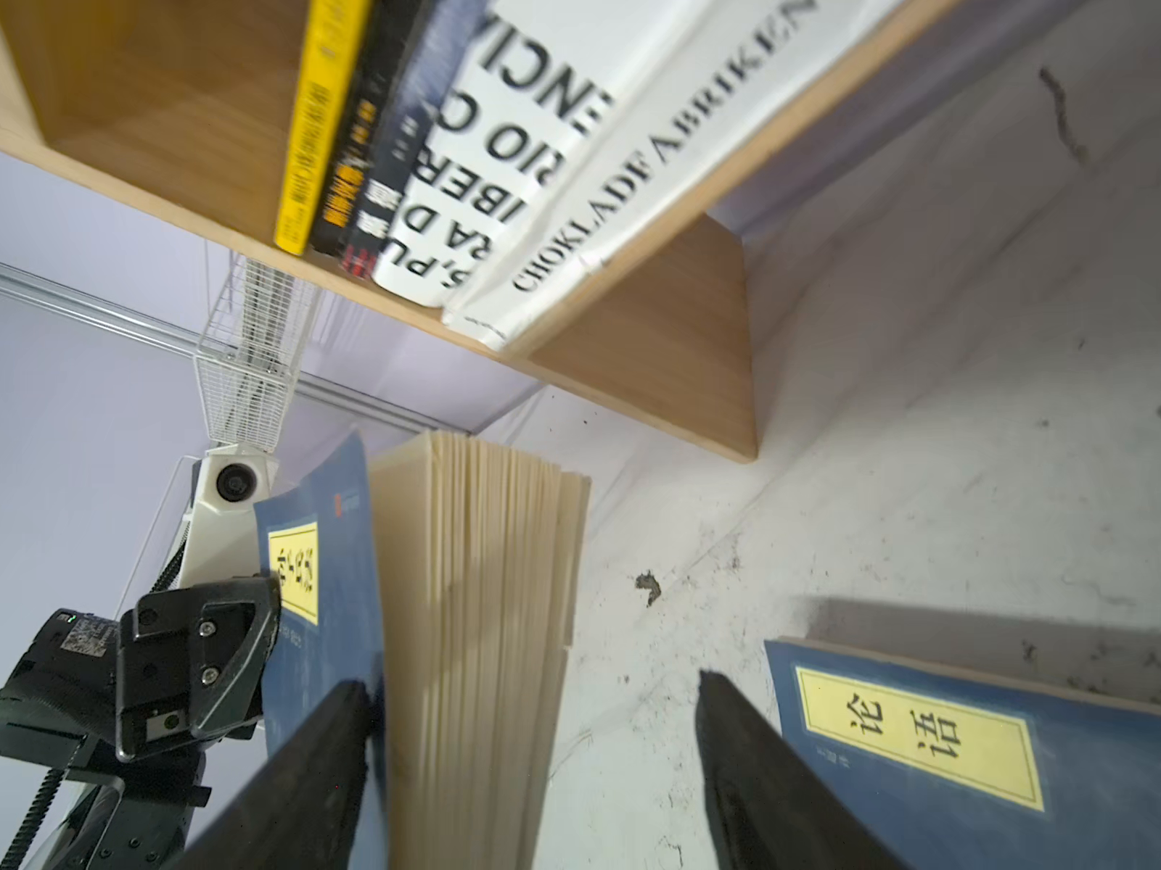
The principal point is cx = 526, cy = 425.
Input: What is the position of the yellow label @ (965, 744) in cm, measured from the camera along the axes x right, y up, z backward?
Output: (18.4, -12.6, -20.4)
